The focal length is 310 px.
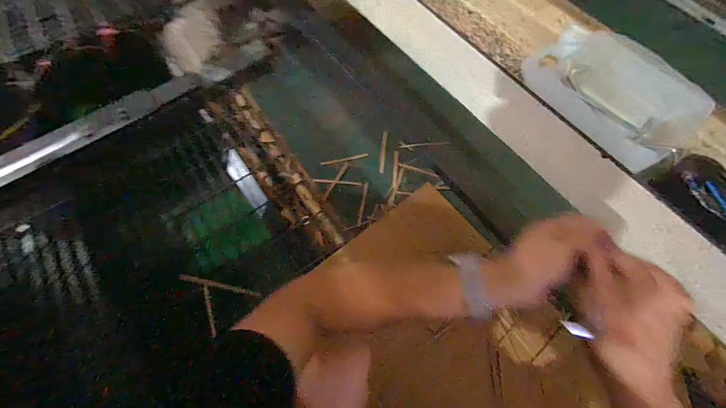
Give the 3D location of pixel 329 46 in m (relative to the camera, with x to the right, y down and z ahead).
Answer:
(-0.105, -0.494, 0.969)

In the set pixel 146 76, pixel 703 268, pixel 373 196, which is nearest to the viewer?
pixel 703 268

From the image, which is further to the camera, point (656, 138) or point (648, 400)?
point (656, 138)

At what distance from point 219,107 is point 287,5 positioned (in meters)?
0.40

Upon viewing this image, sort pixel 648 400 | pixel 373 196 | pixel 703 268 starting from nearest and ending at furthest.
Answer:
pixel 648 400
pixel 703 268
pixel 373 196

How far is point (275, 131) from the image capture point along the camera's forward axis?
98.6cm

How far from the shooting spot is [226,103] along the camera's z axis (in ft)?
3.31

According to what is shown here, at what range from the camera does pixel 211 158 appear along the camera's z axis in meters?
0.96

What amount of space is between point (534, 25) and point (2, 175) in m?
1.36

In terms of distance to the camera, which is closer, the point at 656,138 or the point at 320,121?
the point at 656,138

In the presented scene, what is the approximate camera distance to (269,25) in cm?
103.1

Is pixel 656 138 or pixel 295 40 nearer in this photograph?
pixel 656 138

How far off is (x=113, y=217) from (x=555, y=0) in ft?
3.91

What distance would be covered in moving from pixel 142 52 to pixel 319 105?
0.79 metres

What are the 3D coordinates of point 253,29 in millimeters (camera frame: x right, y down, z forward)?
(-370, -590, 1043)

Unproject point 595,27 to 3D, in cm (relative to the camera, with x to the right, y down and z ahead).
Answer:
(39.3, -29.9, 52.1)

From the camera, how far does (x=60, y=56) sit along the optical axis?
1.05 m

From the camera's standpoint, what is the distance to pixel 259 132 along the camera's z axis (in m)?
0.99

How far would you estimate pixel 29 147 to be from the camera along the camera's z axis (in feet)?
2.86

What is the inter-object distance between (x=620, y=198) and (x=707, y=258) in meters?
0.11

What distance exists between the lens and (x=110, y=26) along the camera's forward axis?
3.505 feet

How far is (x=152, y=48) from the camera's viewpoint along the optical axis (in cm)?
120.2

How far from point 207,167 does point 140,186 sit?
7.91 inches
